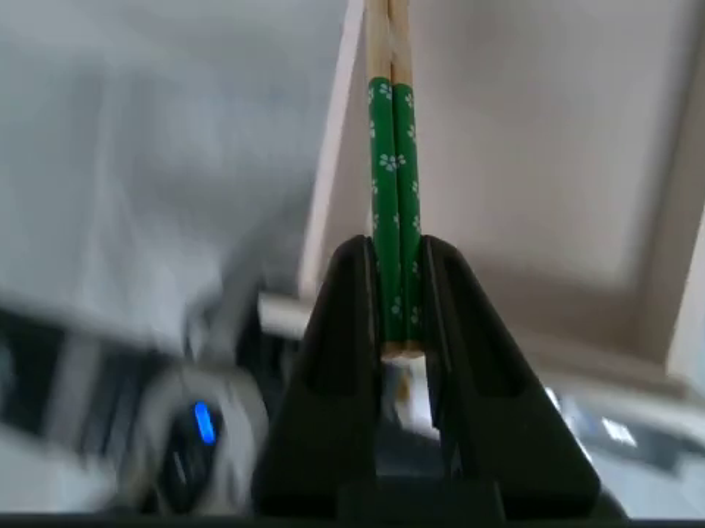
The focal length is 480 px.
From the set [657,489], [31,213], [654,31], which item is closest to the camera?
[654,31]

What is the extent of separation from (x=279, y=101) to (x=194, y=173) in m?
0.265

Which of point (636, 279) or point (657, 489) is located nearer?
point (636, 279)

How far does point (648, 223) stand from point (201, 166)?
0.910 metres

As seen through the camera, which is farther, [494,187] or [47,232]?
[47,232]

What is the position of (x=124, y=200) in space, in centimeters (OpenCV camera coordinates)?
(-56.7, -15.9, 120.0)

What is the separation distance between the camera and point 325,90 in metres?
0.997

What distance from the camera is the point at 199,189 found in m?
1.117

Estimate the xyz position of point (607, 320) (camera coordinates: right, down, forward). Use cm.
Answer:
(28.6, 6.4, 53.4)

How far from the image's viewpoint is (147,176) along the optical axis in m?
1.167

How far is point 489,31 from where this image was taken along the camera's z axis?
1.876ft

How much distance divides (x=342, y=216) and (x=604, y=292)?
1.004ft

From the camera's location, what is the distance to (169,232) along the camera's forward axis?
45.63 inches

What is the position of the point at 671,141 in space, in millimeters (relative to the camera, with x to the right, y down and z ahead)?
(350, -134, 517)

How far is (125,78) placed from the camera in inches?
45.68

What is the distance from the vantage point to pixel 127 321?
1.233 m

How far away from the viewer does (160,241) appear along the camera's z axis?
1.171m

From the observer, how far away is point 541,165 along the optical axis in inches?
22.10

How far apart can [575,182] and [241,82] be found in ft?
2.547

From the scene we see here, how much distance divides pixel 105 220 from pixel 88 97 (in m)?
0.302

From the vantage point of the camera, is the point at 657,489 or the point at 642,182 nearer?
the point at 642,182

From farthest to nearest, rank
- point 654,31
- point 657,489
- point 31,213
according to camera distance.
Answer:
point 31,213 > point 657,489 > point 654,31

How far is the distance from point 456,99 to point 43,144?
3.252 ft
